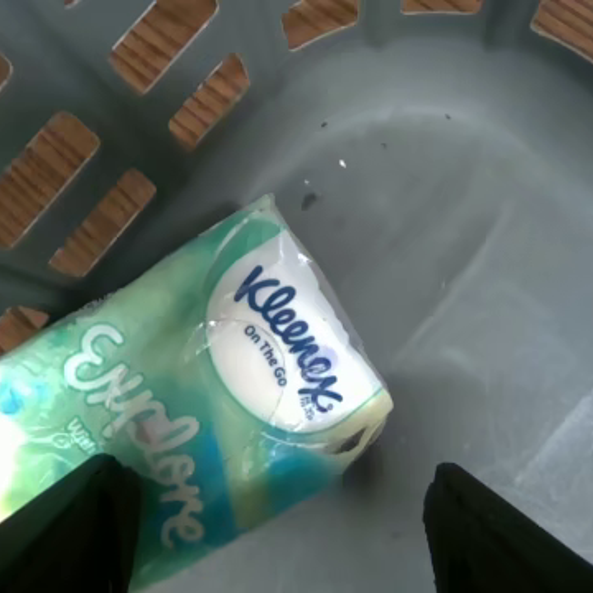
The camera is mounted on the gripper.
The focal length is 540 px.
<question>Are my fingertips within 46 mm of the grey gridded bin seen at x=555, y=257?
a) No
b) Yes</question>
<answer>a</answer>
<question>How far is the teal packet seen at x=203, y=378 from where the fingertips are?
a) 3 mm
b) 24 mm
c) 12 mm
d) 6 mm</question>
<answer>b</answer>
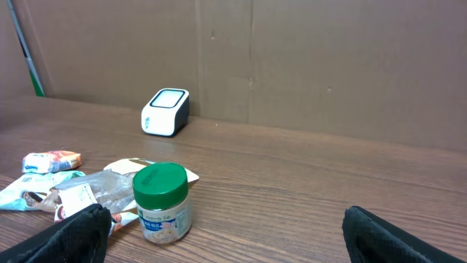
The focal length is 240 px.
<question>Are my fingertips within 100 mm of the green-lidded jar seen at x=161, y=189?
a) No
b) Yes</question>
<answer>a</answer>
